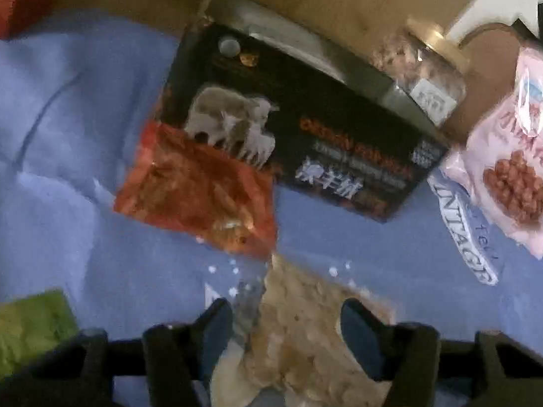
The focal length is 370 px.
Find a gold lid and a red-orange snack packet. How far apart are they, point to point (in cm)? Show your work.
Gold lid: at (439, 45), depth ≈ 33.0 cm
Red-orange snack packet: at (204, 184), depth ≈ 19.5 cm
Difference across the image ≈ 25.7 cm
Depth difference = 33.0 - 19.5 = 13.5 cm
Total distance = sqrt(difference across the image^2 + depth difference^2) = sqrt(25.7^2 + 13.5^2) = 29.0 cm
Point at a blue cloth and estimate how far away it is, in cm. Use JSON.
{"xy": [10, 139], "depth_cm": 14.5}
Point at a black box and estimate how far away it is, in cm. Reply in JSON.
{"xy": [314, 129], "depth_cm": 22.8}
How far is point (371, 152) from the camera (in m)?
0.247
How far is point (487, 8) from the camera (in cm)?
37.3
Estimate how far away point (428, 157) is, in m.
0.257
